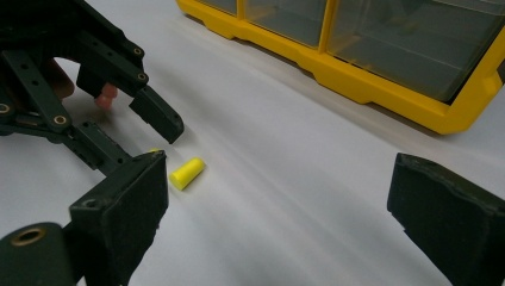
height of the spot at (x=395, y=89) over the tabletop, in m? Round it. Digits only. 0.02
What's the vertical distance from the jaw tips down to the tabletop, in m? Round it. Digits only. 0.06
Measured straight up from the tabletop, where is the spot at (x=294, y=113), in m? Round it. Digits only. 0.00
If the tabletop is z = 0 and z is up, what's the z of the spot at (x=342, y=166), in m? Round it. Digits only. 0.00
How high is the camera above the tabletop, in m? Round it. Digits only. 0.14
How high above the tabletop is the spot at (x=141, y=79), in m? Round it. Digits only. 0.05
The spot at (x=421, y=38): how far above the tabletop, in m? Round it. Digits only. 0.06
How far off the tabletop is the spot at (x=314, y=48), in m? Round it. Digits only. 0.03
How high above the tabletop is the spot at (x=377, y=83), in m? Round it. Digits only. 0.02
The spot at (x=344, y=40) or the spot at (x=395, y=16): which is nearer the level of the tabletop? spot at (x=344, y=40)
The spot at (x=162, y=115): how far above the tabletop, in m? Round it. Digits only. 0.03
